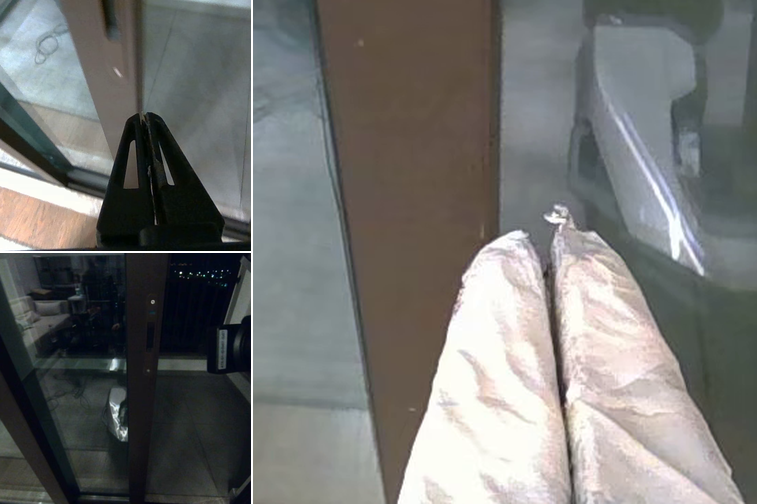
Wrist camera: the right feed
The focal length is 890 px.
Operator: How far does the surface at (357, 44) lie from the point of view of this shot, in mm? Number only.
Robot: 391
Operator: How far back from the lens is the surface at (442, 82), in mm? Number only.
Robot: 406
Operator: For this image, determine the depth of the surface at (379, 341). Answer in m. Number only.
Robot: 0.527
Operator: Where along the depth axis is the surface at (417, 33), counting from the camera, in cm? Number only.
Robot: 38.8
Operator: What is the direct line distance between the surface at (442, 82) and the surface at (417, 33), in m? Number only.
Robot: 0.027
